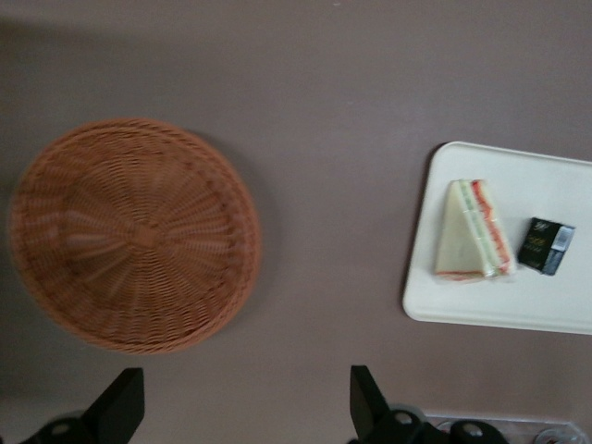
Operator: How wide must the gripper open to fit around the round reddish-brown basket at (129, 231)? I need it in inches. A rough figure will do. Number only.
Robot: 11
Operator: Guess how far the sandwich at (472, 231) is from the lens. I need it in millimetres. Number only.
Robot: 466
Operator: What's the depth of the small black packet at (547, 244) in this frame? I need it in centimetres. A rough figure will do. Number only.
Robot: 50
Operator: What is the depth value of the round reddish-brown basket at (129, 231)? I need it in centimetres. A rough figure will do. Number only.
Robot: 46
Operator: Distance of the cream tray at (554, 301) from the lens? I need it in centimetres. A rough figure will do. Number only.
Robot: 56
